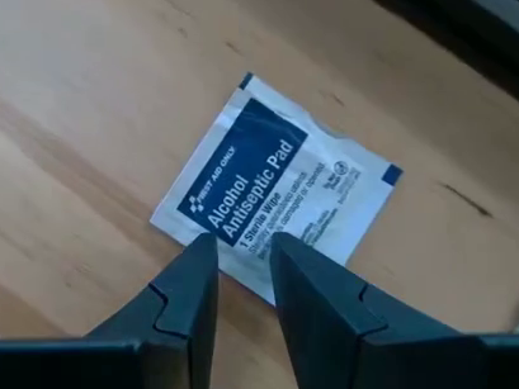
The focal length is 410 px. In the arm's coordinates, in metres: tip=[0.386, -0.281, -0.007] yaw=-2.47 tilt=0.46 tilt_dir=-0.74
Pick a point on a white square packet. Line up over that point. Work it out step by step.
White square packet: at (273, 190)
Going straight down, the gripper lands at: (251, 248)
Offset right in the picture ≈ 0.006 m
Offset up in the picture ≈ 0.016 m
Picture right, in the arm's axes = (cos(yaw), sin(yaw)) = (cos(-2.47), sin(-2.47)) = (-0.783, -0.622)
Picture up, in the arm's axes = (-sin(yaw), cos(yaw)) = (0.622, -0.783)
Move = offset right × picture right + offset up × picture up = 0.006 × (-0.783, -0.622) + 0.016 × (0.622, -0.783) = (0.005, -0.016) m
Target = tip + move = (0.386, -0.281) + (0.005, -0.016) = (0.391, -0.297) m
Length of the move = √(0.005² + (-0.016)²) = 0.017 m
Lined up before moving (within 0.02 m)? 0.017 < 0.02, so yes
